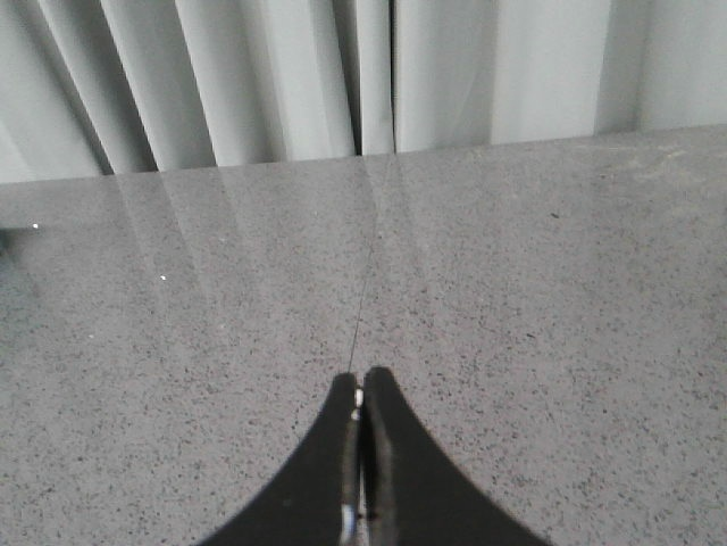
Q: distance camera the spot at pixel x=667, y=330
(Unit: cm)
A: Roughly 37.3 centimeters.
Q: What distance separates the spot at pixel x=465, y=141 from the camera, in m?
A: Roughly 0.715 meters.
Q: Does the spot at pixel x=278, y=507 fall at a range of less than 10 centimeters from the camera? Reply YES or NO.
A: YES.
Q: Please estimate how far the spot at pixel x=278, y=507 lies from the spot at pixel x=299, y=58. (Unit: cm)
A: Roughly 65.0 centimeters.
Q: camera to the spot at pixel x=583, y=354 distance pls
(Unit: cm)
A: Roughly 36.3 centimeters.
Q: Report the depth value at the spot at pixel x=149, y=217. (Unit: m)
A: Roughly 0.637 meters.
